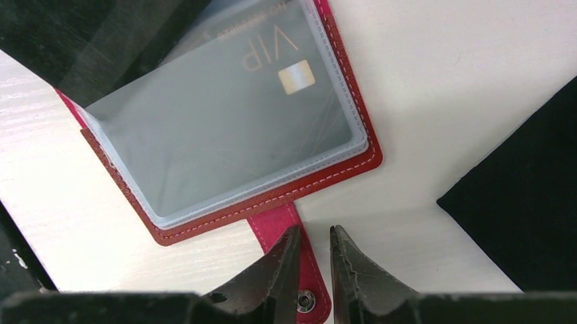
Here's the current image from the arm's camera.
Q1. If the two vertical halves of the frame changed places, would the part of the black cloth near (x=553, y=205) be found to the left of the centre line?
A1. yes

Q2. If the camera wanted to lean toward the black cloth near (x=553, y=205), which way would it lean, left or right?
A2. right

